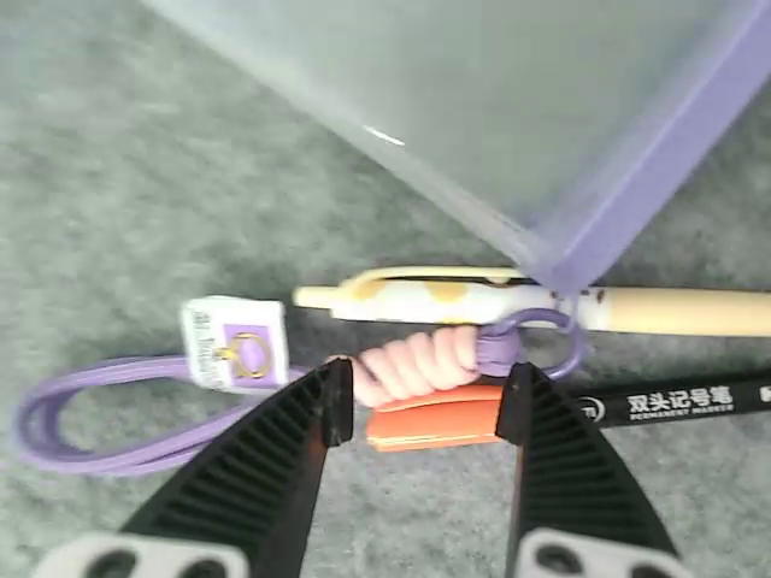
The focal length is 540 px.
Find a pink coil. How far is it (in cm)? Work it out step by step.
Location: (416, 361)
Opposite edges: (408, 336), (424, 395)
Span in pixels = √((424 − 408)² + (395 − 336)²) = 61 px
True span ≈ 1.7 cm
Depth = focal length × true span ÷ span in pixels = 540 × 1.7 ÷ 61 = 15.0 cm
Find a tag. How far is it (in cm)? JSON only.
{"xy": [235, 344], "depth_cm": 16.6}
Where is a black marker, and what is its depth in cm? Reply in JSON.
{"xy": [688, 401], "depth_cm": 14.3}
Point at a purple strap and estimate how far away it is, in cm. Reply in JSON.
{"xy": [98, 416], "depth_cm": 20.2}
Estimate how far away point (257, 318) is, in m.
0.161
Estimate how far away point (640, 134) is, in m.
0.131
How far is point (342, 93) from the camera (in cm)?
14.2
